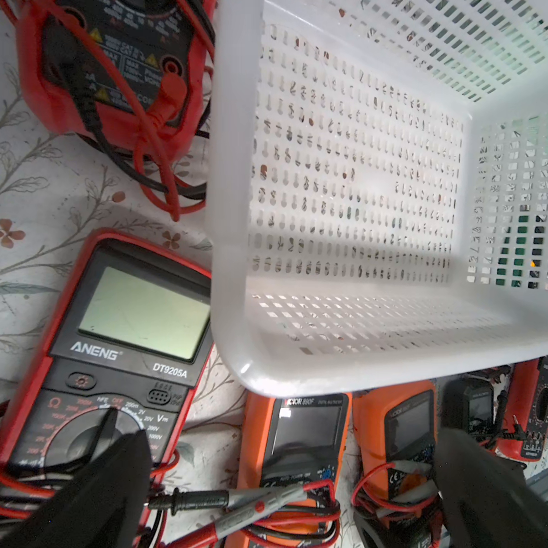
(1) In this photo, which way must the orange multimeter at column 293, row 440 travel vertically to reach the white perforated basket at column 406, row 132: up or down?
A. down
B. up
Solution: B.
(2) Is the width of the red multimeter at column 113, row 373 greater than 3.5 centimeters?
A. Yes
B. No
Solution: A.
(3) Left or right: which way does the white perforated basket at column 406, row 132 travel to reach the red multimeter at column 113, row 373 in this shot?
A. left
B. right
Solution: A.
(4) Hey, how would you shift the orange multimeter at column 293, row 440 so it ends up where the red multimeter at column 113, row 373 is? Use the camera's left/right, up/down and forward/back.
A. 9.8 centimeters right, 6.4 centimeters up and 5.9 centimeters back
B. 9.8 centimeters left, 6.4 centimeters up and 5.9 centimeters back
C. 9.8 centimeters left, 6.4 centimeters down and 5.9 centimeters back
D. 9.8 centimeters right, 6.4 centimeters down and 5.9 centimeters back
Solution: B.
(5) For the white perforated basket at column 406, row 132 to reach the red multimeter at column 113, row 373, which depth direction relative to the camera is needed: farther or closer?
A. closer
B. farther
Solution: A.
